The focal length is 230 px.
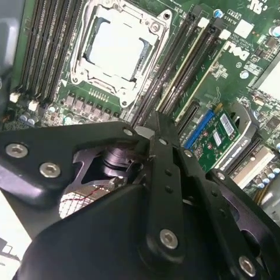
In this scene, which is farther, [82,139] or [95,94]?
[95,94]

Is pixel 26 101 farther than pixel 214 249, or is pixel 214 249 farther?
pixel 26 101

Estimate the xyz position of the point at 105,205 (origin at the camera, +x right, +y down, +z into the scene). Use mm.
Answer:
(-11, 21, 76)

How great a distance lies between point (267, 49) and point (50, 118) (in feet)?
0.78

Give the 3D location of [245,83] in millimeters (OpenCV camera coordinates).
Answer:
(106, -56, 227)

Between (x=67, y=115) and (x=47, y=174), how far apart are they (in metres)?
0.20

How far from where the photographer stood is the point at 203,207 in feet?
0.29

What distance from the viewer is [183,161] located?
12.3 cm

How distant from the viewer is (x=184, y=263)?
0.215 feet

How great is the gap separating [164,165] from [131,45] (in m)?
0.15

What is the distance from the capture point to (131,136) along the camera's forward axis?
12.2 centimetres

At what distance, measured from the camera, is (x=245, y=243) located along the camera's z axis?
7.5cm

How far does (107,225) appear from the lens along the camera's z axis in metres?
0.07

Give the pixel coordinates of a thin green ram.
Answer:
(206, 80)

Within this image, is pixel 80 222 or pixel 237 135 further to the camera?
pixel 237 135

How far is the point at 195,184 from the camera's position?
10.3cm

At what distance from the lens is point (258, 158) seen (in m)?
0.26
